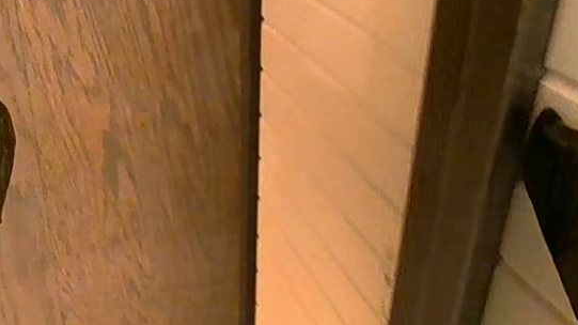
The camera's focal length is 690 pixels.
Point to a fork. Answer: There isn't a fork in this view.
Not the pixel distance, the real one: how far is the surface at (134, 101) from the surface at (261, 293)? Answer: About 13.9 centimetres
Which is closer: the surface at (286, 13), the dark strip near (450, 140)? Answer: The dark strip near (450, 140)
